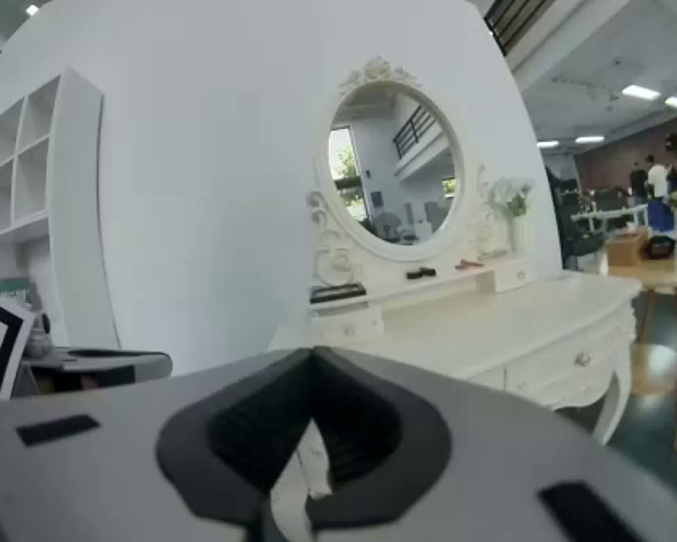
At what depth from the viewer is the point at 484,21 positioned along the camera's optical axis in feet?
2.334

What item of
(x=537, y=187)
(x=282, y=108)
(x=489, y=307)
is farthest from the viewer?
(x=537, y=187)

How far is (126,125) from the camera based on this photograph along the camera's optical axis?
2.262 feet

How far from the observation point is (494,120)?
0.766m

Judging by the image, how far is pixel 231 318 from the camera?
816 mm

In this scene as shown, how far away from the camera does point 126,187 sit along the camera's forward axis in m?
0.730

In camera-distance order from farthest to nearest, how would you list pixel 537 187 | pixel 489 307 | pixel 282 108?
pixel 537 187
pixel 282 108
pixel 489 307

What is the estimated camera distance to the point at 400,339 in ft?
1.841

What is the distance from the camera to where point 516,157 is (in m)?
0.791

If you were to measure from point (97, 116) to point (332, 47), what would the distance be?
1.103 m

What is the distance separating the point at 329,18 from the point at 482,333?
3.968 feet

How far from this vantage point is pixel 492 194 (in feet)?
2.501

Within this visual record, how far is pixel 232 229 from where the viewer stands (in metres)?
0.777

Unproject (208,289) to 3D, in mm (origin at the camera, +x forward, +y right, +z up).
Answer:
(800, -453, -78)

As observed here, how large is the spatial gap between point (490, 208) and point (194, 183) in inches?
41.95

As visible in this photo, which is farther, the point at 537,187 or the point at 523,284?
the point at 537,187

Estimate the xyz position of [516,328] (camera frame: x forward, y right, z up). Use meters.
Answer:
(0.469, 0.375, -0.133)

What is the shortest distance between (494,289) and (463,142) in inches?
19.63

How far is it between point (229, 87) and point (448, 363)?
1.076 meters

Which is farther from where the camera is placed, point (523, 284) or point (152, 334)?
point (152, 334)

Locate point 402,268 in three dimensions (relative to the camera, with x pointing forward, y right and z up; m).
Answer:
(0.785, 0.205, 0.005)

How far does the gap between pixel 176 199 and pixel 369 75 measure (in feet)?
2.727

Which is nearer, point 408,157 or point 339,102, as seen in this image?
point 339,102
